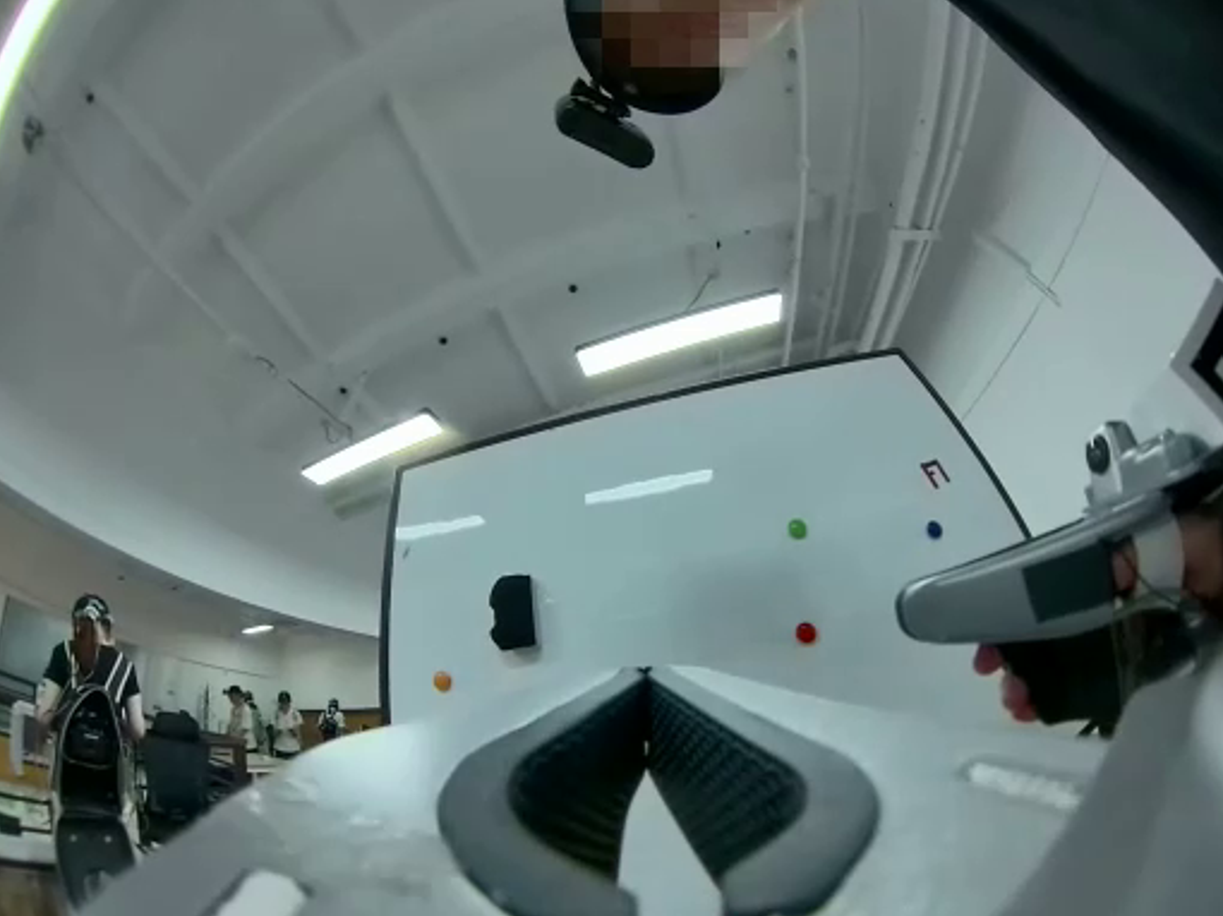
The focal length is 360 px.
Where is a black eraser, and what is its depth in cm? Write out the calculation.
Position in the image: (509, 612)
Edges: (514, 574), (514, 651)
Span in the image = 651 - 574 = 77 px
Actual span ~ 11.3 cm
Depth = focal length * actual span / span in the image = 360 * 11.3 / 77 = 52.8 cm
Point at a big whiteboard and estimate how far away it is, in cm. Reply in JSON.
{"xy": [672, 559], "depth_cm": 54.4}
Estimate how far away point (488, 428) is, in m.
3.471
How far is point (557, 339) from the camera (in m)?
2.778
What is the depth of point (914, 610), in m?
0.123
